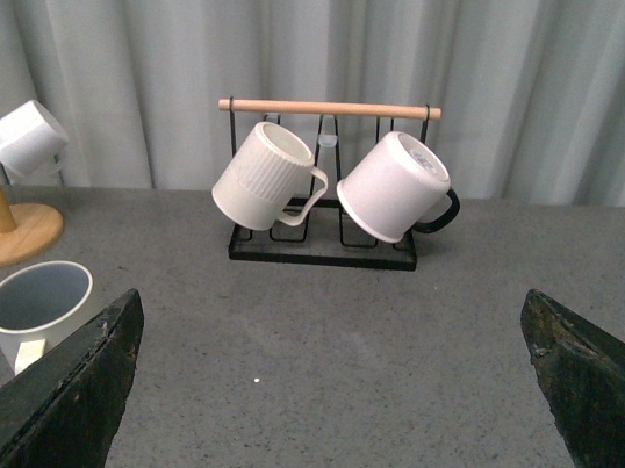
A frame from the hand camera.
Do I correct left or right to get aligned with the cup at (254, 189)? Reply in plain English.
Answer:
It's left for the cup at (254, 189).
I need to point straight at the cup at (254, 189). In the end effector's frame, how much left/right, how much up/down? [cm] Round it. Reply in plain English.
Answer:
It's 4 cm left and 17 cm down.
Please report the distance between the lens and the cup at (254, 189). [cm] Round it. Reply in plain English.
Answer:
About 49 cm.
